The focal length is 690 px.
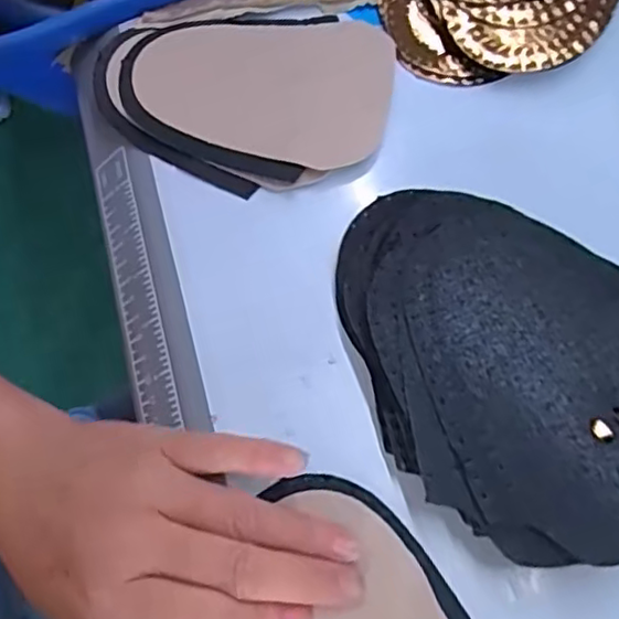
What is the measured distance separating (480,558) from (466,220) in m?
0.13

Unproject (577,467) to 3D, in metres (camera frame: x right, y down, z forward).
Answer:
(0.090, 0.052, 0.256)

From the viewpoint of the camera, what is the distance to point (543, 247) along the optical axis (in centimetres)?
28.9

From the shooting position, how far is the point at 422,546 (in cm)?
27.9

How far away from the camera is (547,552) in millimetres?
253

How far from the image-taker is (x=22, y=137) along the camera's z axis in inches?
49.17

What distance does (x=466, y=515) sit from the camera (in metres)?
0.26

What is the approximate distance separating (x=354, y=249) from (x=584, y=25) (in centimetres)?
16.4

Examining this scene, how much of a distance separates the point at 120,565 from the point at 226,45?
0.818 feet

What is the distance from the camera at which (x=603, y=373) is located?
0.871 feet

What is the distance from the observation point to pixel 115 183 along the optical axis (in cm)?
34.3

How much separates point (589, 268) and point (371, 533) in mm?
133

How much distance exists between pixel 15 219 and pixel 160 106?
3.695ft

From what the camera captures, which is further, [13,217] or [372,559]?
[13,217]

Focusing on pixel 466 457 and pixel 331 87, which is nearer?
pixel 466 457

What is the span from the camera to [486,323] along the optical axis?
275 millimetres

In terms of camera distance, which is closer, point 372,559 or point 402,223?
point 372,559

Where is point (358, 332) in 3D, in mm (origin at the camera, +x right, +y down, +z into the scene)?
(19, 8, 290)

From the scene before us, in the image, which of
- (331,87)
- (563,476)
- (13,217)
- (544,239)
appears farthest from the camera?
(13,217)

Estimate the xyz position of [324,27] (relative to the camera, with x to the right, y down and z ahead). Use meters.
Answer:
(0.008, -0.151, 0.354)

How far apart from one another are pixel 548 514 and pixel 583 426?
0.03m

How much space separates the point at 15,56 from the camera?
1.181 ft

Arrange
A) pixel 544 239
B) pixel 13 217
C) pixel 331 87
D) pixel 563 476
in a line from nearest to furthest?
pixel 563 476, pixel 544 239, pixel 331 87, pixel 13 217
